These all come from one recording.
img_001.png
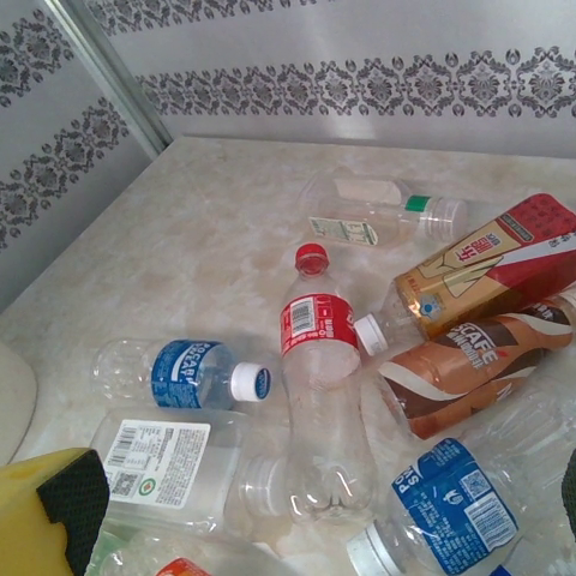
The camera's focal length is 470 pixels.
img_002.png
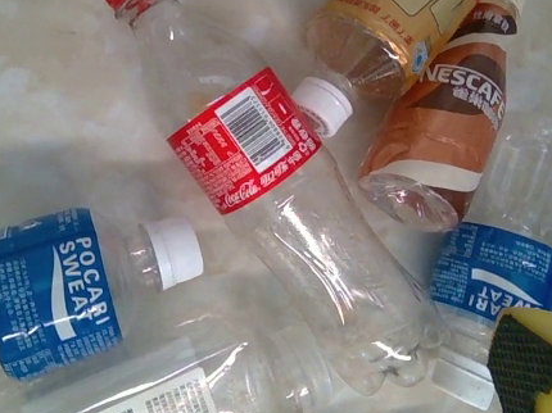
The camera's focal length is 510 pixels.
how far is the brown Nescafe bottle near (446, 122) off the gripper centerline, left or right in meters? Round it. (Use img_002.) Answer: right: 0.10
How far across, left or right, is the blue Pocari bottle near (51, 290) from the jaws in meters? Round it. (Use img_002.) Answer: left: 0.07
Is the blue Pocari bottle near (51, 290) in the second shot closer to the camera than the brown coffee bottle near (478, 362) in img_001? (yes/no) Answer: Yes
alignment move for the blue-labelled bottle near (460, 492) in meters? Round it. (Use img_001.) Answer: right: 0.07, then down: 0.13
